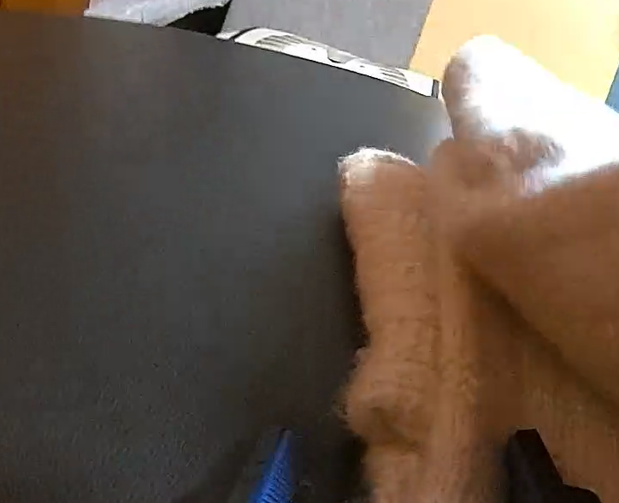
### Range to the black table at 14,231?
21.3 cm

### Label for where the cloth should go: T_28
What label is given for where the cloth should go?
T_28

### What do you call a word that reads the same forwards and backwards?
A palindrome

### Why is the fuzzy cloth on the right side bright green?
The fuzzy cloth isn't green; it is a tan or peach-beige colour.

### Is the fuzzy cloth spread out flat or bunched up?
The cloth is bunched up in folds.

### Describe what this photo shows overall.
A fuzzy tan cloth lies bunched up on a dark, smooth surface, with bright light falling on its upper part. The tips of a gripper, one of them blue, poke in at the bottom. Beyond the dark surface's edge there are patches of grey and yellow-orange.

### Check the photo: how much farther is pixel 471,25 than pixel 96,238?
69.6 cm

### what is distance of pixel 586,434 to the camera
11.1 cm

